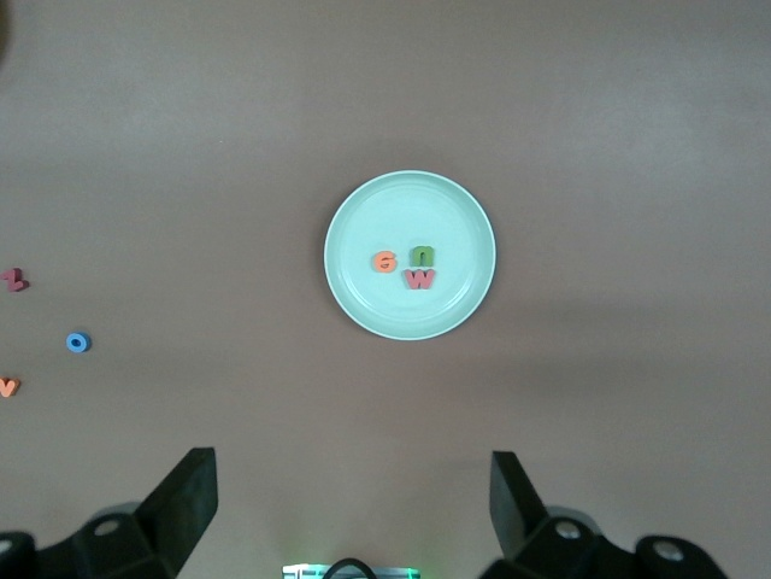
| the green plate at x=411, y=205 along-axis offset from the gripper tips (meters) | 0.40 |
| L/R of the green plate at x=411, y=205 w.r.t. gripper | right |
